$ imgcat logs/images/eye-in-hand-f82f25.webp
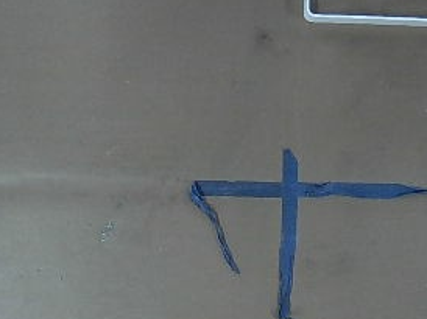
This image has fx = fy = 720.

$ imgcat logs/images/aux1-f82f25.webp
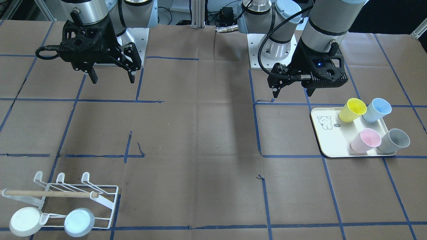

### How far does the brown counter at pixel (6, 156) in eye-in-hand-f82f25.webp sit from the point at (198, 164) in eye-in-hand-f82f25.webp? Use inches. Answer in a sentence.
The straight-line distance between the point at (198, 164) in eye-in-hand-f82f25.webp and the brown counter at pixel (6, 156) in eye-in-hand-f82f25.webp is 4.9 inches.

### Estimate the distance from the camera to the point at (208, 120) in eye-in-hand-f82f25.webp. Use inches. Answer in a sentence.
The range from the camera to the point at (208, 120) in eye-in-hand-f82f25.webp is 18.6 inches.

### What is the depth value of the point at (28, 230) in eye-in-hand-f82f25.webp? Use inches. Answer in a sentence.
The camera sees the point at (28, 230) in eye-in-hand-f82f25.webp at a depth of 18.4 inches.

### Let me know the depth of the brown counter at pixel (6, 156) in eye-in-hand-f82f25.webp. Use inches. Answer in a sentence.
The depth of the brown counter at pixel (6, 156) in eye-in-hand-f82f25.webp is 18.5 inches.

